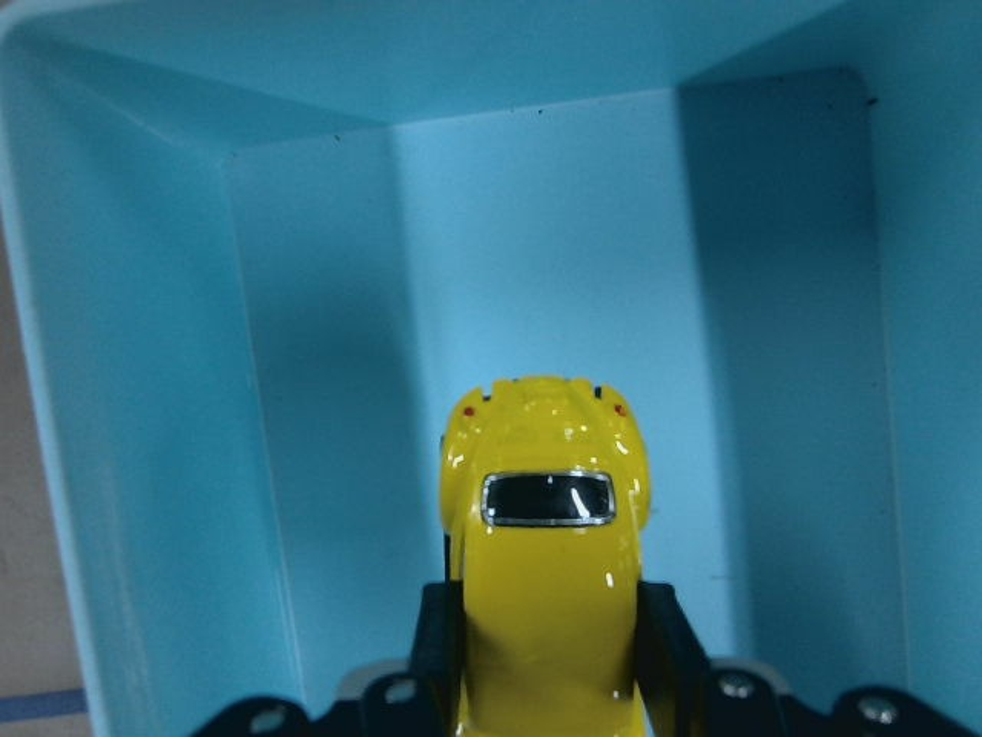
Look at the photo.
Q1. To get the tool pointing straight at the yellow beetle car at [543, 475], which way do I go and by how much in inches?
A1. left 0.1 inches, then up 1.5 inches

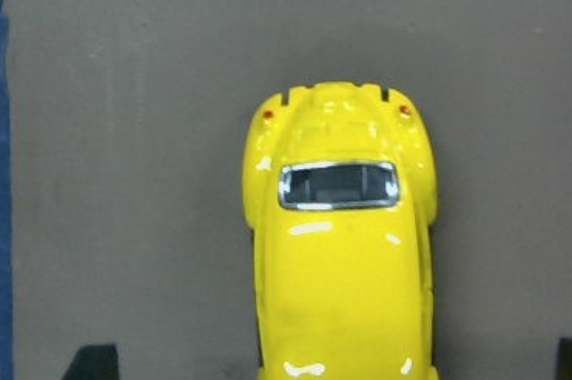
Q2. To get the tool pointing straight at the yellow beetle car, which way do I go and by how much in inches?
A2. right 0.1 inches, then up 1.4 inches

